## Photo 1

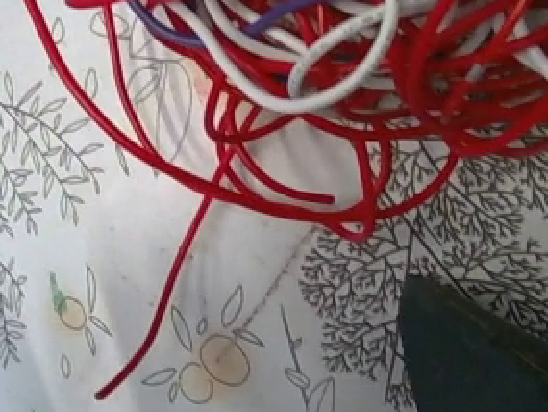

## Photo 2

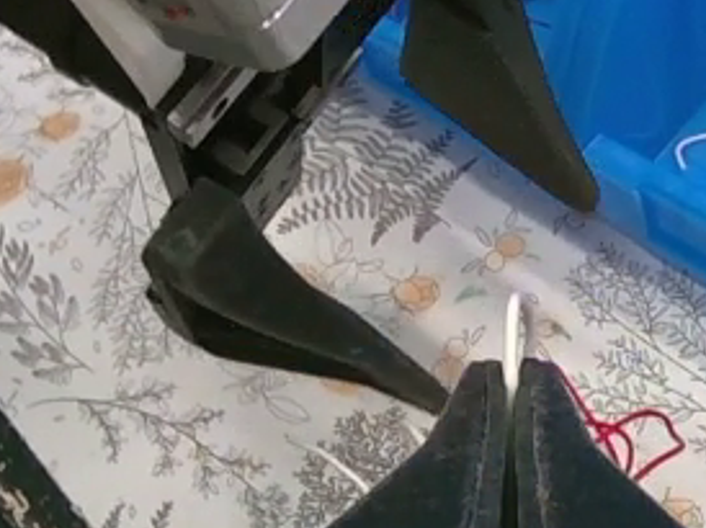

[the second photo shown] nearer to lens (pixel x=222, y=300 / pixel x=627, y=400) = pixel x=222, y=300
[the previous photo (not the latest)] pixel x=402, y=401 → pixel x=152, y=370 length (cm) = 5.9
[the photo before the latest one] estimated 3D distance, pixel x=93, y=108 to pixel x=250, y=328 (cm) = 6.1
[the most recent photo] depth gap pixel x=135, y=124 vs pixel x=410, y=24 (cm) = 22.9
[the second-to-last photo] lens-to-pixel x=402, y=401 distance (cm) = 16.1
